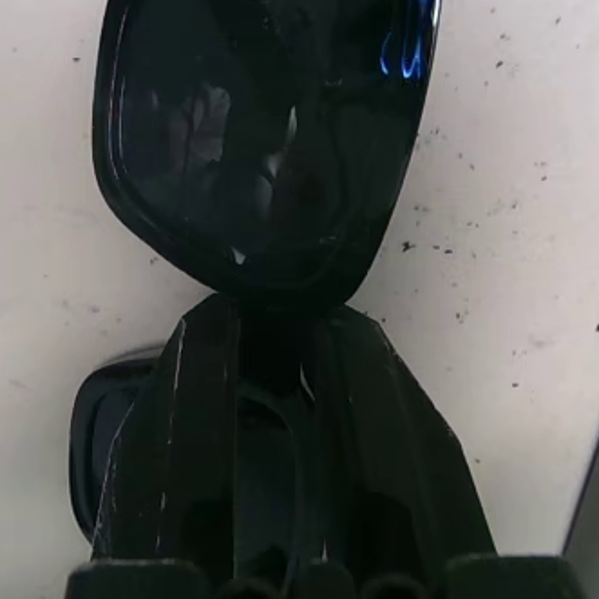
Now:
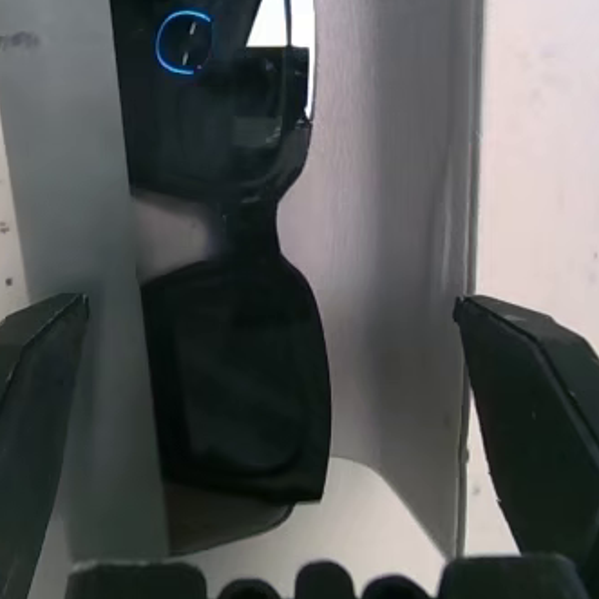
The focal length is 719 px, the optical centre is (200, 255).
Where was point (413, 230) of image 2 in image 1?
out of view
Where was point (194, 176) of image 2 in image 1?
moved
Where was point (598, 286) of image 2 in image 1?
out of view
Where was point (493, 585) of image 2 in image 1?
on the gripper
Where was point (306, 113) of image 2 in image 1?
moved
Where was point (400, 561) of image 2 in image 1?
out of view
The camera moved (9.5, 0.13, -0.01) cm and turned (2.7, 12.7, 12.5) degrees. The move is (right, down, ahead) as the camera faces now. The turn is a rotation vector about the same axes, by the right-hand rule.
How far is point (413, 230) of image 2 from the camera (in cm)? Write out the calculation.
In image 1: out of view, so can't triangulate
Depth ≈ 15.5 cm
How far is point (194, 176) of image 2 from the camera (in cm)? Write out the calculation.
In image 1: it moved, so can't triangulate
Depth ≈ 14.8 cm
